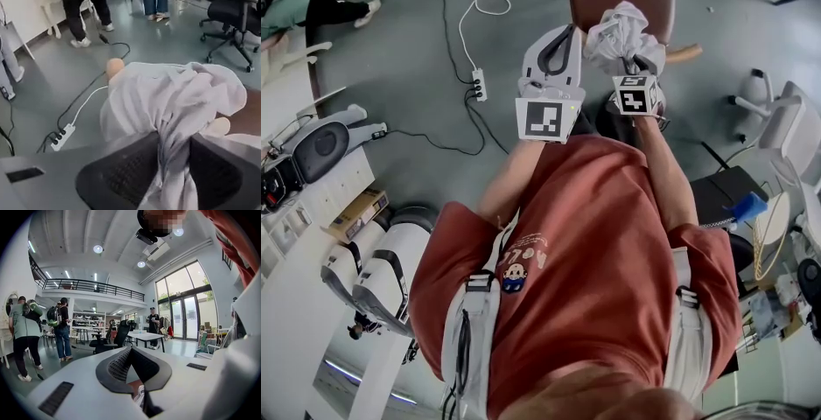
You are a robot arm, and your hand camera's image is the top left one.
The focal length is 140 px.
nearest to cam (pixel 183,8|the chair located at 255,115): the chair located at 255,115
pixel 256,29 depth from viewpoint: 0.67 metres
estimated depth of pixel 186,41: 1.37 metres
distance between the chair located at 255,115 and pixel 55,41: 2.70 metres
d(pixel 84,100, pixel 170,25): 1.47 metres
